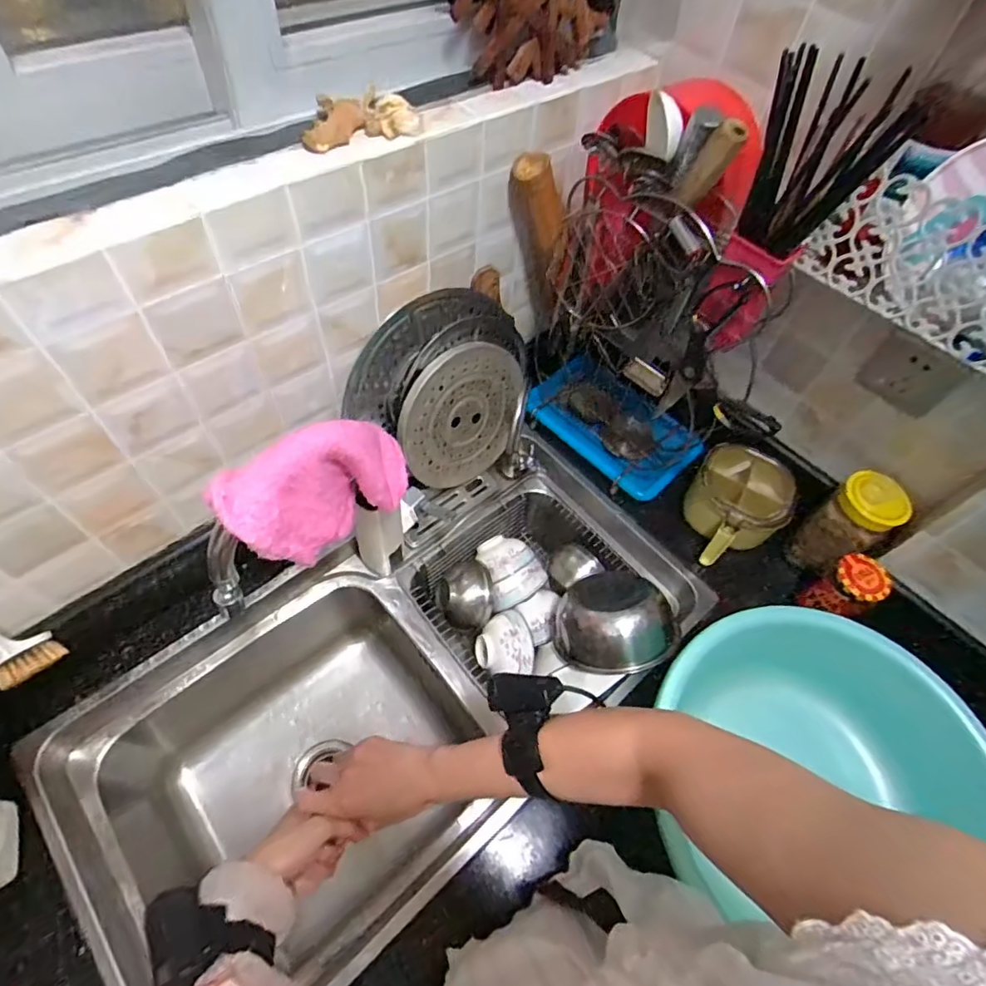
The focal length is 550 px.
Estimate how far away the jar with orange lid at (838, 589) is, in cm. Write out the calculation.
Edge pixels: (795, 602), (893, 582)
Physical size ≈ 13.5 cm
Apparent size = √((893 − 795)² + (602 − 582)²) = 100 px
Depth = focal length × physical size ÷ apparent size = 550 × 13.5 ÷ 100 = 74.2 cm
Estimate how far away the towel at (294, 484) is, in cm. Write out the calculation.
Edge pixels: (230, 534), (397, 441)
Physical size ≈ 18.2 cm
Apparent size = √((397 − 230)² + (534 − 441)²) = 191 px
Depth = focal length × physical size ÷ apparent size = 550 × 18.2 ÷ 191 = 52.4 cm
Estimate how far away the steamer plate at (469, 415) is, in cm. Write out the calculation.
Edge pixels: (462, 343), (462, 485)
Physical size ≈ 21.2 cm
Apparent size = 485 − 343 = 142 px
Depth = focal length × physical size ÷ apparent size = 550 × 21.2 ÷ 142 = 82.1 cm
